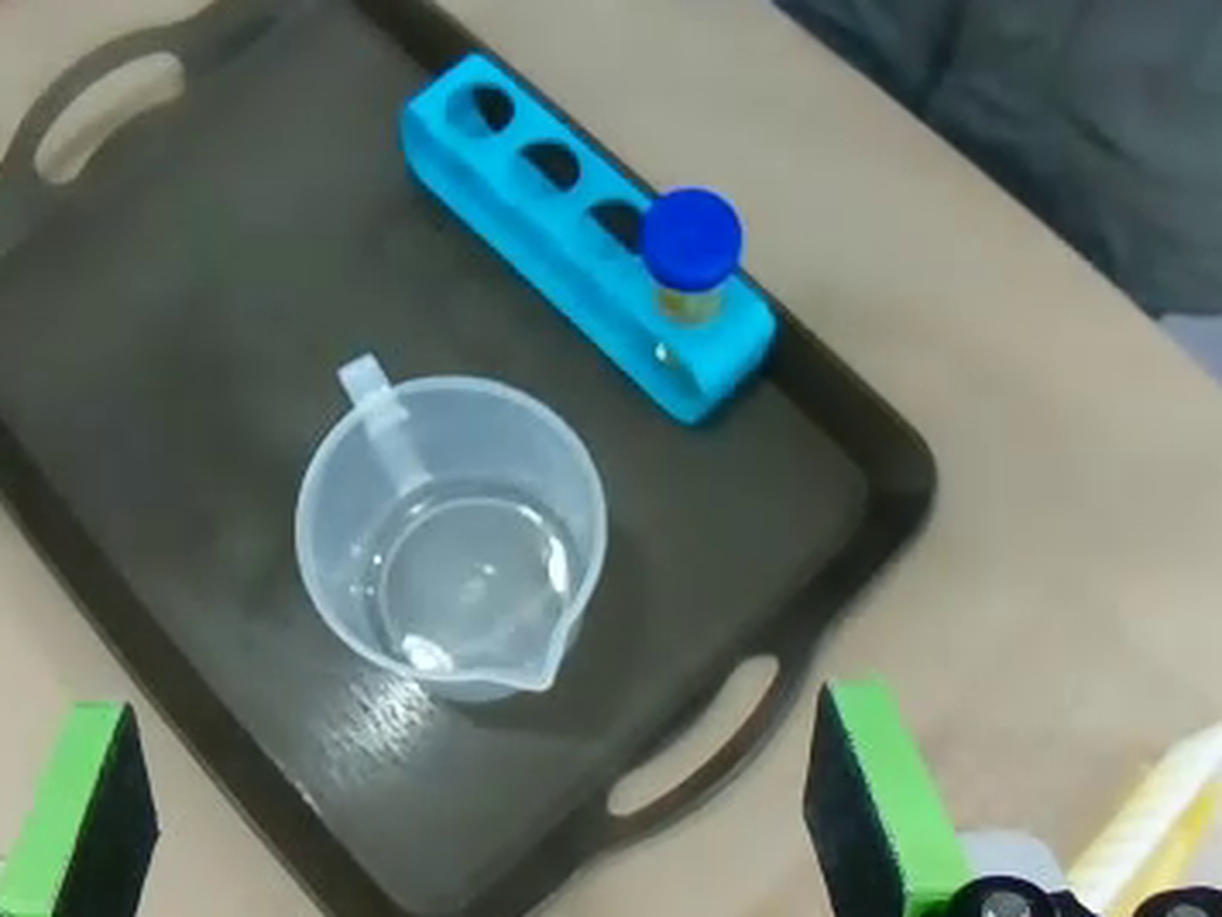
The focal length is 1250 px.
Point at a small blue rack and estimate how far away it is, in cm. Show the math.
Position in the image: (516, 173)
Opposite edges: (431, 88), (742, 379)
Size in the image = √((742 − 431)² + (379 − 88)²) = 426 px
True size ≈ 17.1 cm
Depth = focal length × true size / size in the image = 1250 × 17.1 / 426 = 50.2 cm
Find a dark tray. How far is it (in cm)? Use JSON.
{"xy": [128, 334], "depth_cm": 53.6}
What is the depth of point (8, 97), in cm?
59.4
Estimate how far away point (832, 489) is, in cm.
48.5
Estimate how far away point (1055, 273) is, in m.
0.513
